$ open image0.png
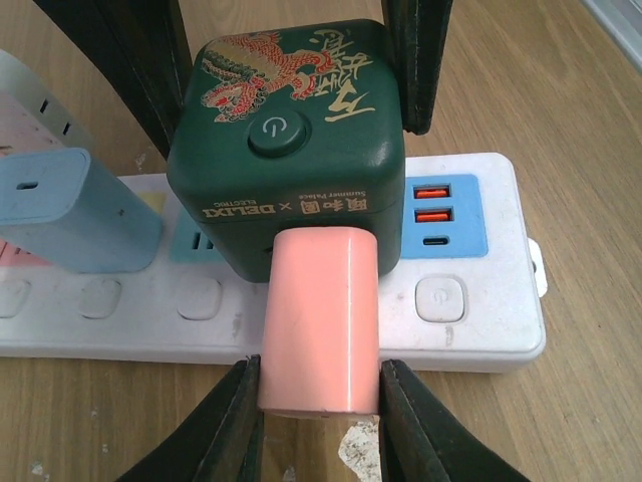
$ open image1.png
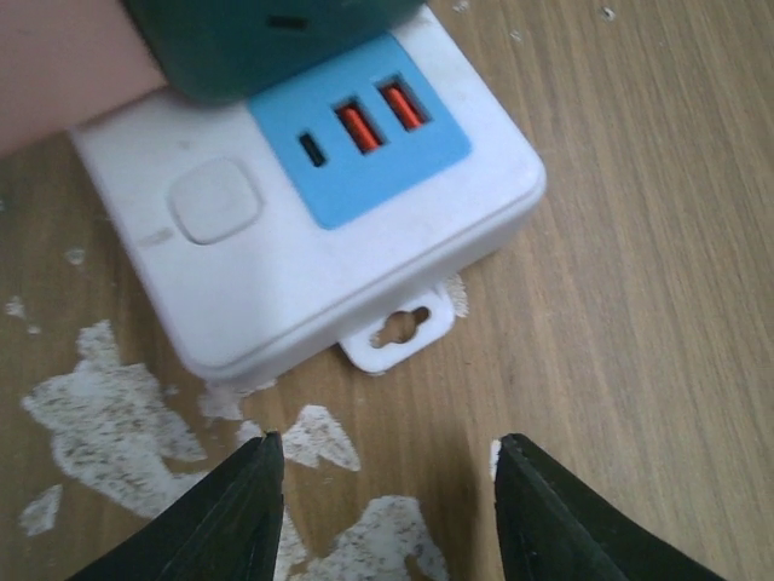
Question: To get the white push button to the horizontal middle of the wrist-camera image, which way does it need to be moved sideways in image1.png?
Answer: right

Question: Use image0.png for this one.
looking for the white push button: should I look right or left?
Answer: right

